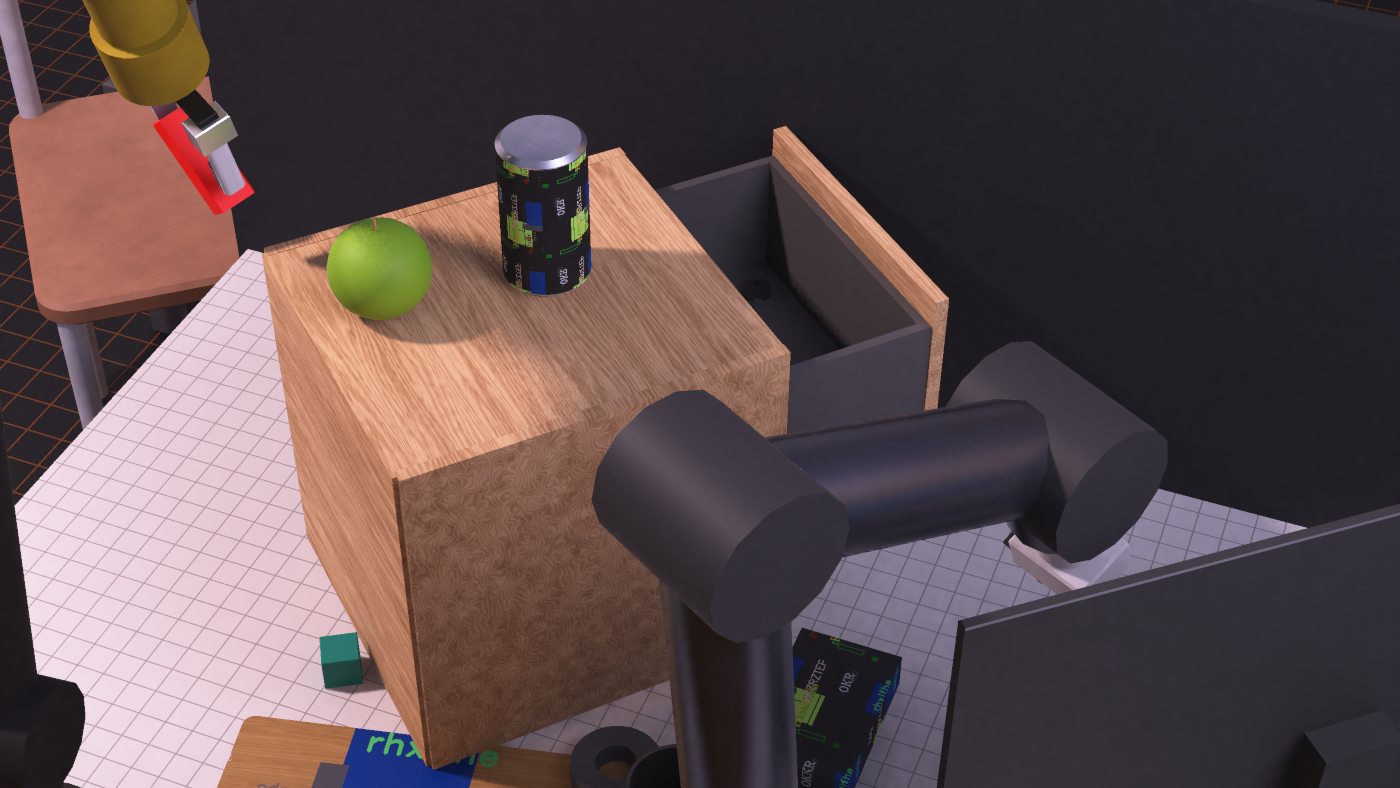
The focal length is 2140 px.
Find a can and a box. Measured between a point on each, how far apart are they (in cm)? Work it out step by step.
Can: at (544, 204), depth: about 152.2 cm
Box: at (838, 706), depth: about 164.4 cm
Difference across the image: about 43.3 cm
Depth difference = 164.4 - 152.2 = 12.2 cm
Total distance = sqrt(difference across the image^2 + depth difference^2) = sqrt(43.3^2 + 12.2^2) = 45.0 cm
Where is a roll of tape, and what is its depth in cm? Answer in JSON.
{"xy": [605, 752], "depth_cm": 163.2}
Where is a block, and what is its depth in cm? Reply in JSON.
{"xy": [340, 660], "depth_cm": 168.0}
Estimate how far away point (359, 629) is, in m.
1.725
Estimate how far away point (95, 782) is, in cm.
162.5
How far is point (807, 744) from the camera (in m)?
1.616
